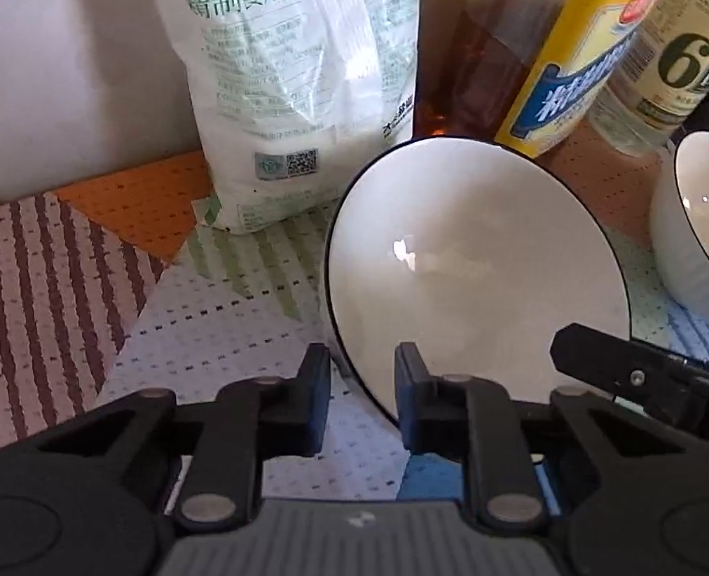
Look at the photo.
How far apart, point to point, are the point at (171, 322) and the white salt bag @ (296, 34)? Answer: about 4.9 inches
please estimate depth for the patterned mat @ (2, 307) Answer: about 7.6 inches
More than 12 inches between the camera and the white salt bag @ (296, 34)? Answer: nope
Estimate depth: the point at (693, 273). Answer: about 8.4 inches
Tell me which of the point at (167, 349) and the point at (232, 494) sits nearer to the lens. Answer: the point at (232, 494)
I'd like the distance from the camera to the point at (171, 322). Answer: about 8.2 inches
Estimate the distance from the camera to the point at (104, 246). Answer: about 8.4 inches
